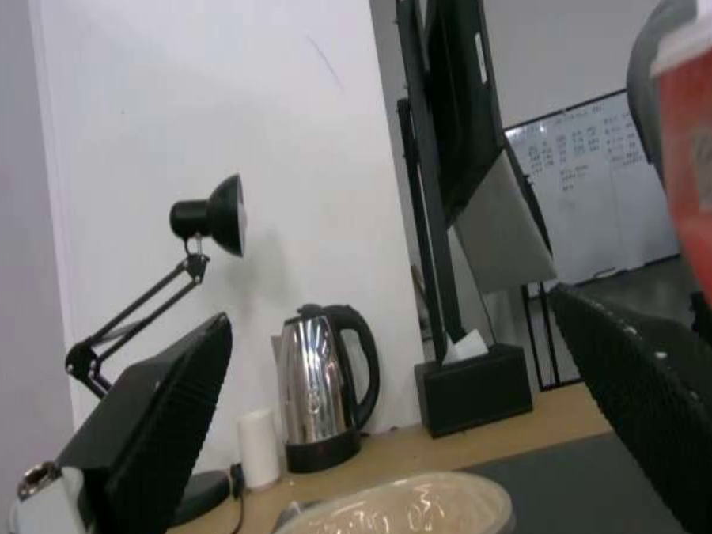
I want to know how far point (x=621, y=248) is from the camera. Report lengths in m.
2.59 m

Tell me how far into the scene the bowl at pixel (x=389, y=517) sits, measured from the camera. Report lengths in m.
0.36 m

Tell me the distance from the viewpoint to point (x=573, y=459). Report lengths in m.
0.51 m

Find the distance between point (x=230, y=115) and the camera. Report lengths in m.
0.91 m

